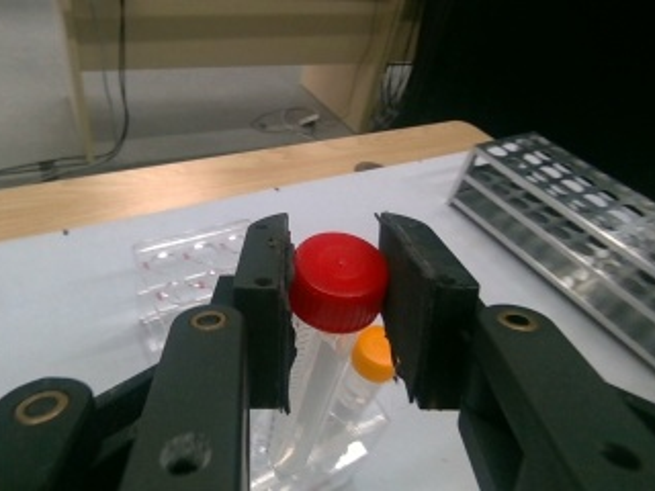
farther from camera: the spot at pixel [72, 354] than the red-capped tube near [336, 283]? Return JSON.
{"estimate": true}
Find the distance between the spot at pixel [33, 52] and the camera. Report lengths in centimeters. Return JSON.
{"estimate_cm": 207.7}
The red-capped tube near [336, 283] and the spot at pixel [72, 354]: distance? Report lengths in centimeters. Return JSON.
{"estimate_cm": 25.1}
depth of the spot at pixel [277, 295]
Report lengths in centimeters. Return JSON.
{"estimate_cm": 7.6}
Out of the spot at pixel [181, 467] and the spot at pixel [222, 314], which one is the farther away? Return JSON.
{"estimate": "spot at pixel [222, 314]"}
